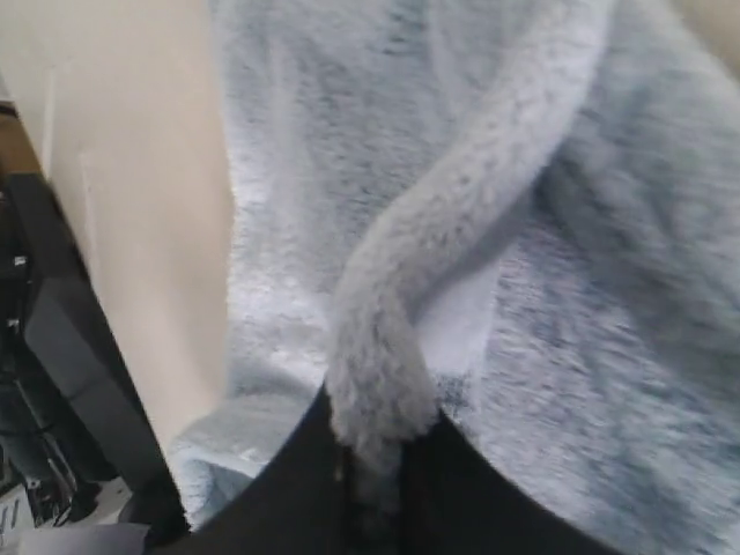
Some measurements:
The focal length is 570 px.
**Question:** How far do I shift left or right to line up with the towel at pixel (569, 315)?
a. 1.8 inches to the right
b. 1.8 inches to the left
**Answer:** a

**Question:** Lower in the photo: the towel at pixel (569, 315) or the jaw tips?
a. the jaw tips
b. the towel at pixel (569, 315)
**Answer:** a

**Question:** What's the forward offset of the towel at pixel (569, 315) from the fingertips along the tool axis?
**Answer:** 0.5 inches

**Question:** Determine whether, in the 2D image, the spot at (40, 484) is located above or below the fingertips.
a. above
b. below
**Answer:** b

